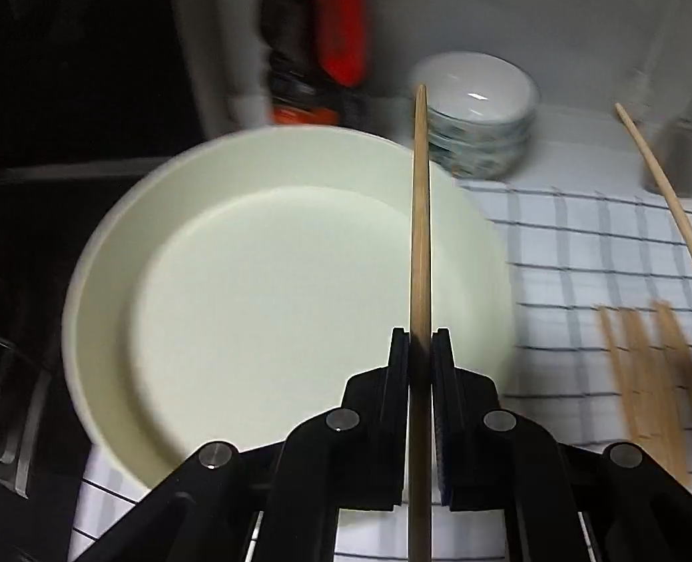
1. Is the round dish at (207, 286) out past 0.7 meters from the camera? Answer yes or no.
No
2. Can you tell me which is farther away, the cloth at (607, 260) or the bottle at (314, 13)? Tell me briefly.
The cloth.
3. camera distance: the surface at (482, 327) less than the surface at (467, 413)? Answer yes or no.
No
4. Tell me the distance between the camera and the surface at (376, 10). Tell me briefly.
Roughly 0.338 meters from the viewpoint.
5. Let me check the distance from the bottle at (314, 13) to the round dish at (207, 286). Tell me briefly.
Looks like 0.224 meters.
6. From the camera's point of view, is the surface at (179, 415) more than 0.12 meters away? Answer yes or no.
Yes
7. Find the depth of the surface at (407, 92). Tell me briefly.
Its depth is about 0.408 meters.
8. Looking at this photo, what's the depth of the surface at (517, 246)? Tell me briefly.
That's 0.332 meters.
